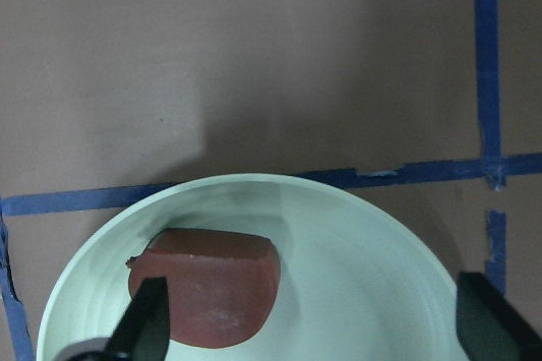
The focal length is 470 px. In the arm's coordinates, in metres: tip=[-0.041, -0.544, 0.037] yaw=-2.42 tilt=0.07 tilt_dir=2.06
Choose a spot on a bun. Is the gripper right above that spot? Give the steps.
Bun: at (209, 285)
Where the gripper would land: (302, 223)
Error right in the picture ~ -0.038 m
Error up in the picture ~ -0.013 m
Picture right, in the arm's axes = (cos(yaw), sin(yaw)) = (cos(-2.42), sin(-2.42)) = (-0.751, -0.661)
Picture up, in the arm's axes = (-sin(yaw), cos(yaw)) = (0.661, -0.751)
Move = error right * picture right + error up * picture up = -0.038 * (-0.751, -0.661) + (-0.013) * (0.661, -0.751) = (0.020, 0.035) m
Goal = tip + move = (-0.041, -0.544) + (0.020, 0.035) = (-0.021, -0.509) m
Distance to move = sqrt(0.020**2 + 0.035**2) = 0.040 m
Lined up (within 0.02 m)? 0.040 >= 0.02, so no
